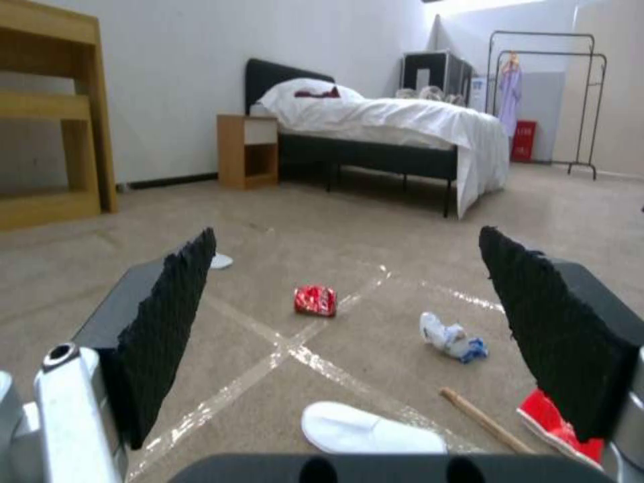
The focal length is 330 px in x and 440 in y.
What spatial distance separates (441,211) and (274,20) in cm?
224.9

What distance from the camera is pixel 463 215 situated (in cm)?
220.9

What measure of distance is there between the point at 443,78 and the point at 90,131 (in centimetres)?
498.5

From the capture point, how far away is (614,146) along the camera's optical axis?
4.514m

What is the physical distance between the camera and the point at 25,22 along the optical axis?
5.088 feet

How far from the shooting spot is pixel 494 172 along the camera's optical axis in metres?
2.834

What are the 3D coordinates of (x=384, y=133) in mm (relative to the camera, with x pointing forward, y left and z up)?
(2325, -444, 573)

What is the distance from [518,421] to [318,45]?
3.827m

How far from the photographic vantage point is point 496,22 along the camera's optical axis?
5.589 m

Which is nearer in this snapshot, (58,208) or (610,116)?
(58,208)

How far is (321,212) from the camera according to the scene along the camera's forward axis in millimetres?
2118

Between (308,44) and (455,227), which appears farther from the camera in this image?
(308,44)

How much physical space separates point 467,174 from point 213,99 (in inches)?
84.23

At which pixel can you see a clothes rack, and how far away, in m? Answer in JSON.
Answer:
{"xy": [543, 100], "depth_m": 5.514}

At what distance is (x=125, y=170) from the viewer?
7.739 feet

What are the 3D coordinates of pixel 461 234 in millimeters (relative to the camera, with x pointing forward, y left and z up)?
(1840, -789, 27)

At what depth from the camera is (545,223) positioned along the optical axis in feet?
7.061
